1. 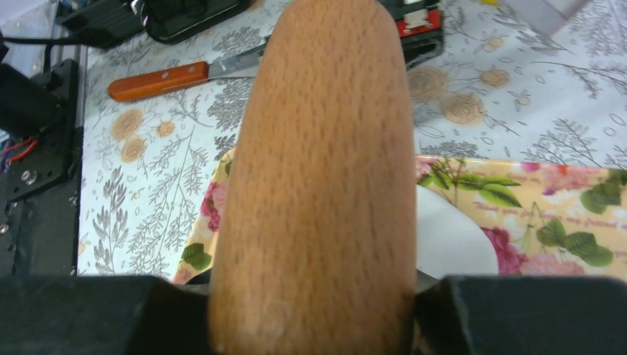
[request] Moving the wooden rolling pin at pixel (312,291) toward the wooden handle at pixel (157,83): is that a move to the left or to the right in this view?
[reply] left
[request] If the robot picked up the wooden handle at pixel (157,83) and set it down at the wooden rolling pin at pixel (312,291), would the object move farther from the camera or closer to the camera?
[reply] closer
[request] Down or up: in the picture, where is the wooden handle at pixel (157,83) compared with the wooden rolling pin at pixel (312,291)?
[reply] up
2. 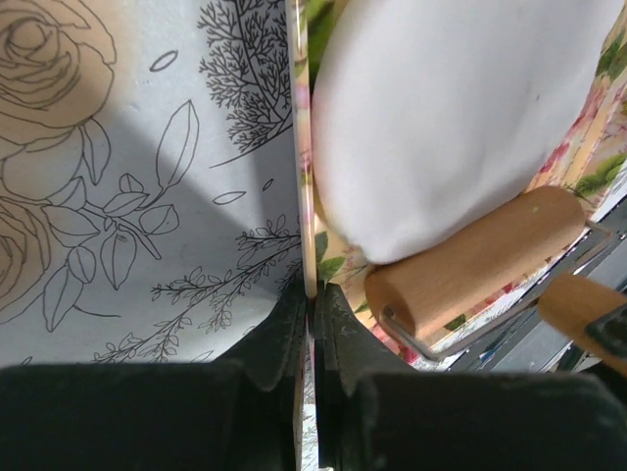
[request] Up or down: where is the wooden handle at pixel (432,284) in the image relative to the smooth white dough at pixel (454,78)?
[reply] down
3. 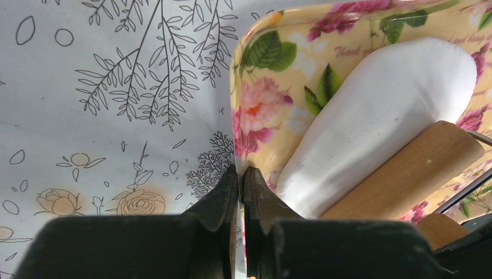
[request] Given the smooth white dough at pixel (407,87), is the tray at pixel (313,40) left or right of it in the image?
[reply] left
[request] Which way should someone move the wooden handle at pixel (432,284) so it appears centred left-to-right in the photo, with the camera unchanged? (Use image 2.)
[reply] left
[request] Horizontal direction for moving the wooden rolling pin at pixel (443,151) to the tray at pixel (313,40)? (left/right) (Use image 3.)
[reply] left
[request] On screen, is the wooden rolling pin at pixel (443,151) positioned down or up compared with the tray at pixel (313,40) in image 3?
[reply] down
